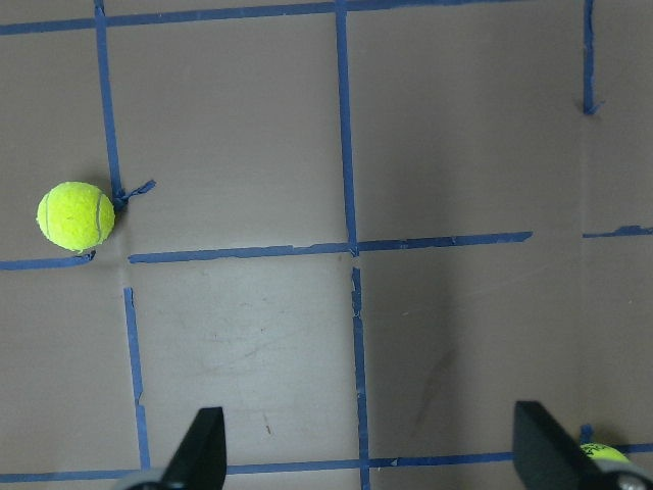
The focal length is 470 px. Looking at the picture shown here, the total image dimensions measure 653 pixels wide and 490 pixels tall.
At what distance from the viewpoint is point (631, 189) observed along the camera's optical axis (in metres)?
0.481

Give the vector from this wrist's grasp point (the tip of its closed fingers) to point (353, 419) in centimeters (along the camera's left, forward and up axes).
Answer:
(-1.3, 35.0, -13.1)

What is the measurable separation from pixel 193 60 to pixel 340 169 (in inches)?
7.19

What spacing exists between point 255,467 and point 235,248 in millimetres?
242

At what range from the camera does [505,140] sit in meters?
0.478

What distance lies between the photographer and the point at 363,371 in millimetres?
505

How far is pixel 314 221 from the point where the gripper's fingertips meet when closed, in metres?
0.339

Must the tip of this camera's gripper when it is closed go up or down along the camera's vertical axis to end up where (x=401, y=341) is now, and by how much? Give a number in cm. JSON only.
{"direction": "down", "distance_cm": 4.5}

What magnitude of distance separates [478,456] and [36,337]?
494mm

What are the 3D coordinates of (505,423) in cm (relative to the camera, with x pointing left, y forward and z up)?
(-18.9, 51.0, -19.4)

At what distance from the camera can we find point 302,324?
50.0cm

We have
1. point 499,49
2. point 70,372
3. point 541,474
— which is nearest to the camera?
point 541,474

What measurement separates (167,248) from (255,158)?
131mm

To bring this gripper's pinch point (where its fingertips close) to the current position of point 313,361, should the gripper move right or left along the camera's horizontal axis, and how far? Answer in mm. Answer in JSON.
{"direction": "left", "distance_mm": 30}

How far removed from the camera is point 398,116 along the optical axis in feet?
1.562

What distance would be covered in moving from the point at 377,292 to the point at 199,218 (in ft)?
0.656

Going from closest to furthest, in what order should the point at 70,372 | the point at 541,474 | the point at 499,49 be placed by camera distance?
the point at 541,474
the point at 499,49
the point at 70,372

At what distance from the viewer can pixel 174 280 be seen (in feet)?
1.626

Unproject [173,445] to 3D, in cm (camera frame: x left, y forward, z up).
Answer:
(17.2, 51.6, -22.1)

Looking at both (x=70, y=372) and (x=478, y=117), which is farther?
(x=70, y=372)

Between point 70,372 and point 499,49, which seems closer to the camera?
point 499,49

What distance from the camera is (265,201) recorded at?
486 millimetres

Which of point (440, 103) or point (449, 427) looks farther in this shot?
point (449, 427)

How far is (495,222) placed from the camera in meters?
0.486

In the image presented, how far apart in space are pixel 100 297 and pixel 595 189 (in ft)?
1.727

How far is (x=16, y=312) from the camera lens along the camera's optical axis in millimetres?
501

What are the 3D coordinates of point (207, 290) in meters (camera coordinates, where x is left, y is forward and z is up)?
(0.130, 0.497, -0.049)
